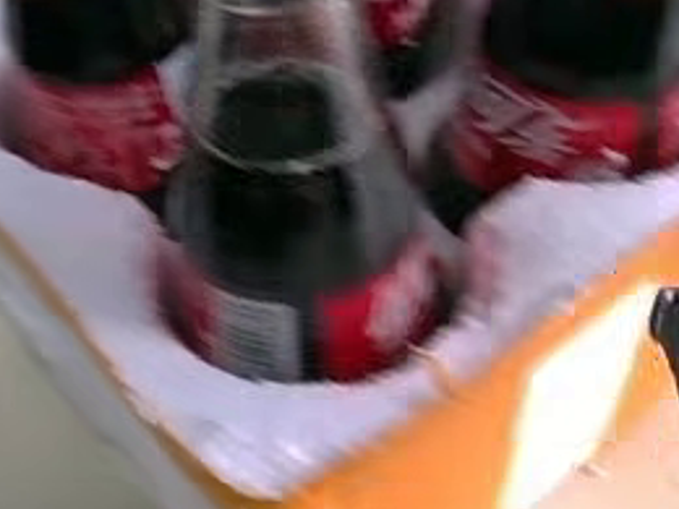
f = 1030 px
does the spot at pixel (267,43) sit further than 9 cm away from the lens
Yes.

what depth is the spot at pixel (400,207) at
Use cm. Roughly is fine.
Approx. 19 cm.

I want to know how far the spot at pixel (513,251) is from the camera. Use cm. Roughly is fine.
Approx. 21 cm.

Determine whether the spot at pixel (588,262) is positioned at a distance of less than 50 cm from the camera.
Yes.

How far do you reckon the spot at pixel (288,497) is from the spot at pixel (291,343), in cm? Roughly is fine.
Approx. 3 cm.

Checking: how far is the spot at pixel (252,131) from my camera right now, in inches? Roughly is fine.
Approx. 7 in.

